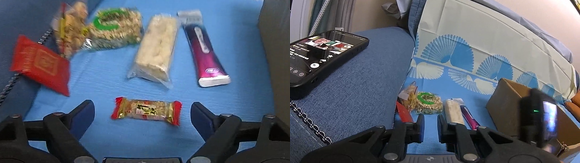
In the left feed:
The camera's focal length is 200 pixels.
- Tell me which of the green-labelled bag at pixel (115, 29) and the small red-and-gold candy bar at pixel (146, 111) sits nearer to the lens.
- Going with the small red-and-gold candy bar.
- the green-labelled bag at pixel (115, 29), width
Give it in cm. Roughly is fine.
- Somewhere near 8 cm.
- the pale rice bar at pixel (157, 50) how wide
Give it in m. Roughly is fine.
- Looks like 0.04 m.
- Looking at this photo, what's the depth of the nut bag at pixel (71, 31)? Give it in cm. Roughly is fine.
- Somewhere near 25 cm.
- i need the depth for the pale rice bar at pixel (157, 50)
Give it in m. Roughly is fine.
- Approximately 0.23 m.
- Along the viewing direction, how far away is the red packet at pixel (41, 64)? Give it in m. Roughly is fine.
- 0.20 m from the camera.
